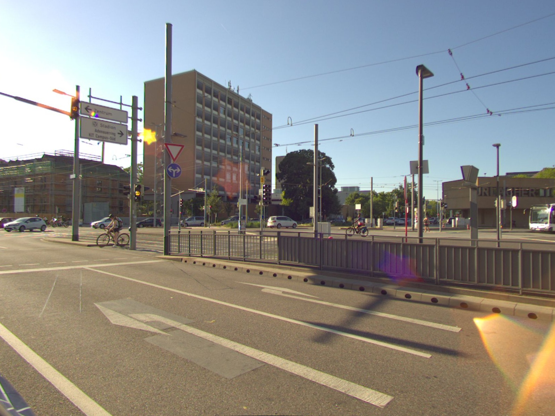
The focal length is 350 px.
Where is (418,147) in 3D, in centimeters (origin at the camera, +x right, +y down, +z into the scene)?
(311, -129, 769)

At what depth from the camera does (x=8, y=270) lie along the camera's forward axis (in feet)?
29.1

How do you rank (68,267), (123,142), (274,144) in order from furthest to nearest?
(274,144)
(123,142)
(68,267)

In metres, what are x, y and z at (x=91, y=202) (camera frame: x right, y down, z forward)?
(-40.53, -1.12, 74.34)

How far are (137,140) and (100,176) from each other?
69031 mm

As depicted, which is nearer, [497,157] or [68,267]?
[68,267]

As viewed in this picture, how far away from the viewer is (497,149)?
15669 millimetres

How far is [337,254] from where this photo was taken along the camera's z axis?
8.77 metres

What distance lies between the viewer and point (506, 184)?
176ft

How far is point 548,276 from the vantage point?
613 cm

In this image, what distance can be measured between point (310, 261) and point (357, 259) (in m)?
1.31

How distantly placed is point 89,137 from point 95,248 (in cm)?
528

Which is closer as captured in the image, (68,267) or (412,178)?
(68,267)

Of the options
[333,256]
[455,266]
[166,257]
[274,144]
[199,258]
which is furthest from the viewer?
[274,144]

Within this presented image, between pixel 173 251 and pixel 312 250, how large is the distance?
28.3ft

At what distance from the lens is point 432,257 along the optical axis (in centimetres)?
734

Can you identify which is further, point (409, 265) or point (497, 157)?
point (497, 157)

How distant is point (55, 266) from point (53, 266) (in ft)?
0.34

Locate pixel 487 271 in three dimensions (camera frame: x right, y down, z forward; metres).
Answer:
(4.00, 1.19, 6.70)

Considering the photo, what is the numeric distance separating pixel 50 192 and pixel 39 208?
4.92 metres

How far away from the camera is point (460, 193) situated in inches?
2246

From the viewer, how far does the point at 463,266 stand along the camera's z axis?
6961 mm

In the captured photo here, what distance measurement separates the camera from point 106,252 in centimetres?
1444
